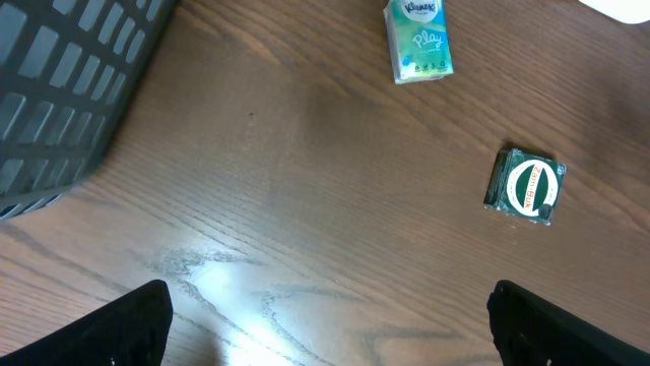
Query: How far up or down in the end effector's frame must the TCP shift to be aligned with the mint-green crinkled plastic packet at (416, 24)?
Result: up 7.1 centimeters
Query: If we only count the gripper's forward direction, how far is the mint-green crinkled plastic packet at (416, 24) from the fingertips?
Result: around 26.2 centimeters
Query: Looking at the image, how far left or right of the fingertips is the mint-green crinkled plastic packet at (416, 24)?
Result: right 8.1 centimeters
